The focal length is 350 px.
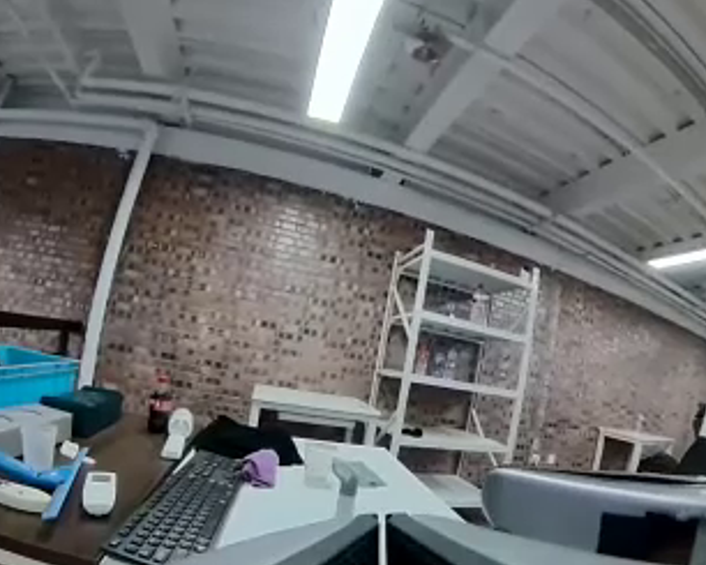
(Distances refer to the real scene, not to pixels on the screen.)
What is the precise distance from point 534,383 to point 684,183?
2324mm

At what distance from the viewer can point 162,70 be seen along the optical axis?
7.018 feet

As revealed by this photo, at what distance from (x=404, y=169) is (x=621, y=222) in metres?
2.579

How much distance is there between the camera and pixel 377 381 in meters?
2.617

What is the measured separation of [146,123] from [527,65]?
8.714ft

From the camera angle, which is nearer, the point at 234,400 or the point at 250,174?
the point at 234,400

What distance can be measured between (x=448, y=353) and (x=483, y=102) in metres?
1.826

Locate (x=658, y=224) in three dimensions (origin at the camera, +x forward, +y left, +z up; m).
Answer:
(3.026, -3.242, 0.772)

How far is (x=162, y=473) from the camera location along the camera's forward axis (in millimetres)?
596

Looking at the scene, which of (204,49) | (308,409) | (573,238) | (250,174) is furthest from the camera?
(573,238)

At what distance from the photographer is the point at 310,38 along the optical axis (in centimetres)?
210.1

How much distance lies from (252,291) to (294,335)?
1.484 ft

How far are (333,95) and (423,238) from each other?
157.6 centimetres

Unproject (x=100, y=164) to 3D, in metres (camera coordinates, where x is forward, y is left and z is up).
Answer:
(2.466, 1.981, 0.998)

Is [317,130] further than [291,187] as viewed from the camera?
No

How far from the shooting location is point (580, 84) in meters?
1.918

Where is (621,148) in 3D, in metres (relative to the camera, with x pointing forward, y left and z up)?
(2.321, -2.084, 1.160)

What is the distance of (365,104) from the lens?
2651 mm

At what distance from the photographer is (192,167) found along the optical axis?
2639 millimetres

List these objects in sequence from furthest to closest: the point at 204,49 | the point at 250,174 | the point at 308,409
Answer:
the point at 250,174
the point at 204,49
the point at 308,409

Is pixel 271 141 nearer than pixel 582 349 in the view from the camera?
Yes

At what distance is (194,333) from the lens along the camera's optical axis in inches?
94.51

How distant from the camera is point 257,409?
6.237 feet
